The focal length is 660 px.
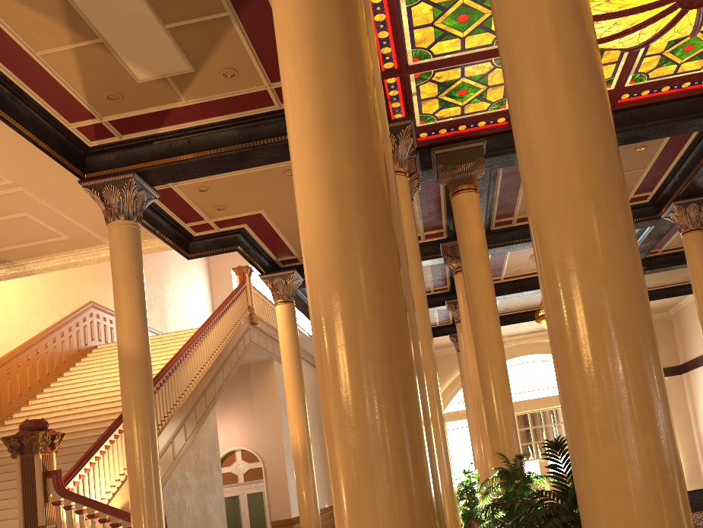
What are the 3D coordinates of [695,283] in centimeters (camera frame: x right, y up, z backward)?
(580, -30, -1087)

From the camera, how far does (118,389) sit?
13435mm

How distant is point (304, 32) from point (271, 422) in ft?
53.5

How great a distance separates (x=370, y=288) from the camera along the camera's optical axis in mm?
2253

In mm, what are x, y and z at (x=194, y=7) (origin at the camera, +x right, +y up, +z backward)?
(-1341, 2120, -6161)

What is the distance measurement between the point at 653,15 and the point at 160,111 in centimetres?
490

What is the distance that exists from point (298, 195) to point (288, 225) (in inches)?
332

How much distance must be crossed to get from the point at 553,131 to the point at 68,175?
7.73m

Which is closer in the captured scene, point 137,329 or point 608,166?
point 608,166

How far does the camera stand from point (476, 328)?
25.6 feet

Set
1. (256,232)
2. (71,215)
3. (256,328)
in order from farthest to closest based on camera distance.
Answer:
(256,328), (256,232), (71,215)

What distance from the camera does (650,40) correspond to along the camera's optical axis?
651cm

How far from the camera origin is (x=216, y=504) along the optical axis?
12.2m

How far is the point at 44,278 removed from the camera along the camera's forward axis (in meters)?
15.3

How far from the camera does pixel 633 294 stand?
2.11 m

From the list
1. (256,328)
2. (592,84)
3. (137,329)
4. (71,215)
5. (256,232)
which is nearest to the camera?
(592,84)

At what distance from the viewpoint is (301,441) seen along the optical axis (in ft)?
36.4

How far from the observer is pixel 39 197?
921cm

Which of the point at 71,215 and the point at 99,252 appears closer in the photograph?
the point at 71,215

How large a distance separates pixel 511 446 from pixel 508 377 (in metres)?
0.81

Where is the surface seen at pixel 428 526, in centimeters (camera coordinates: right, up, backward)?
(26, -85, -205)

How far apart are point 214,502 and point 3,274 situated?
5.33 metres
